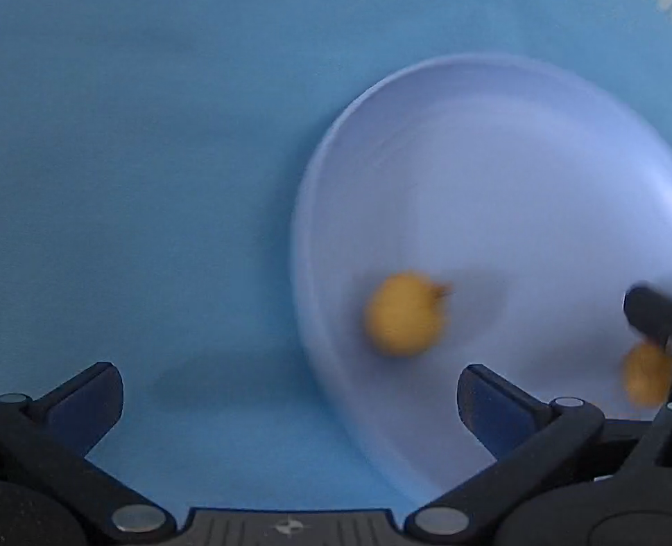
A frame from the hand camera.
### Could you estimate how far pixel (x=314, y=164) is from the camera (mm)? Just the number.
177

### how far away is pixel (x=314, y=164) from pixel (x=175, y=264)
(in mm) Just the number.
59

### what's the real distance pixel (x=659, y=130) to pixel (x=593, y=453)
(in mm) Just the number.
237

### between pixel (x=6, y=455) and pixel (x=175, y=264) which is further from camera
pixel (x=175, y=264)

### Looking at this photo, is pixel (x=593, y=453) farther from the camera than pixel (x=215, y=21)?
No.

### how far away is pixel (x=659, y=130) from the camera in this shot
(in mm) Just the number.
244

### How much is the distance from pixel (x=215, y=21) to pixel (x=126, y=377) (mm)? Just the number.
159

